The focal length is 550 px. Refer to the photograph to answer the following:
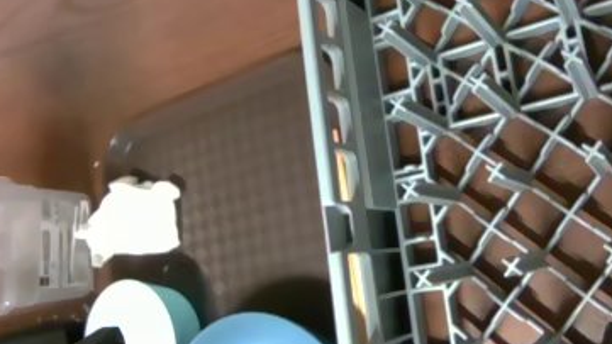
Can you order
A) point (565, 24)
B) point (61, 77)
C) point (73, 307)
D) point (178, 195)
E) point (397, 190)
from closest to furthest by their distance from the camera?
point (565, 24) < point (397, 190) < point (178, 195) < point (73, 307) < point (61, 77)

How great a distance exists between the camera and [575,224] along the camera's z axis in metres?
0.348

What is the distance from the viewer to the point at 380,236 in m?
0.394

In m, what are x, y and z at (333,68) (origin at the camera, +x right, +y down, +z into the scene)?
(0.020, -0.074, 0.392)

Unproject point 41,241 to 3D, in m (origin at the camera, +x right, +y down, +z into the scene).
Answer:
(-0.262, 0.069, 0.583)

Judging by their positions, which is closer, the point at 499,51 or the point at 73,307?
the point at 499,51

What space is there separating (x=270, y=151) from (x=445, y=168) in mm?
170

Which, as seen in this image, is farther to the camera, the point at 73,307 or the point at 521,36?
the point at 73,307

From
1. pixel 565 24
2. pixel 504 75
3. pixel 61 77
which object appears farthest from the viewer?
pixel 61 77

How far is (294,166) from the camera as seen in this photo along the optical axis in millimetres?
490

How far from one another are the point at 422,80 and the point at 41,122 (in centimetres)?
51.4

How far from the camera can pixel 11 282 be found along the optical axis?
55.1 cm

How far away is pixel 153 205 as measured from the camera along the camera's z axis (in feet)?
1.840

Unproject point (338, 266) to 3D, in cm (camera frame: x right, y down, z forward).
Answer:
(2.1, 5.9, 34.3)

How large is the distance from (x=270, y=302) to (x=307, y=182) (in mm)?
111

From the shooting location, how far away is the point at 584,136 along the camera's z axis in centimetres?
35.1

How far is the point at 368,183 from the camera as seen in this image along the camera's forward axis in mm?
391

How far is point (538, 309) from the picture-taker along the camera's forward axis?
14.15 inches

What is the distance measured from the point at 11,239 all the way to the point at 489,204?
44.9 cm

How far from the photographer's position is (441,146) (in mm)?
407

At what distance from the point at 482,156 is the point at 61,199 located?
44.7cm

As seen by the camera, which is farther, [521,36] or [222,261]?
[222,261]

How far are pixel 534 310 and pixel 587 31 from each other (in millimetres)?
193
